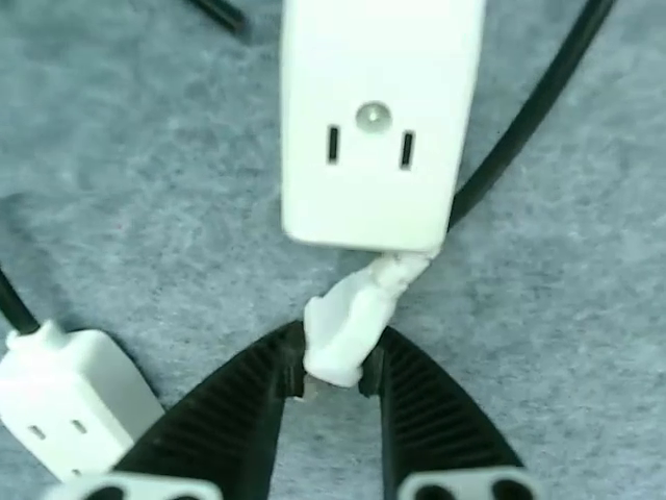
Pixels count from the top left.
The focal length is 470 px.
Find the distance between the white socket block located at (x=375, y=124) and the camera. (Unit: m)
0.075 m
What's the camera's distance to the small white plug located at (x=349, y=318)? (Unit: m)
0.103 m
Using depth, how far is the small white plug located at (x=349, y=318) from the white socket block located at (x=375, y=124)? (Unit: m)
0.045 m
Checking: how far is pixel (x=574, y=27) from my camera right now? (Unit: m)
0.087 m
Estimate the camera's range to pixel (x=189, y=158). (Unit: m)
0.104 m
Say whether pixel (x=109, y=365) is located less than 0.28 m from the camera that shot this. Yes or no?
yes
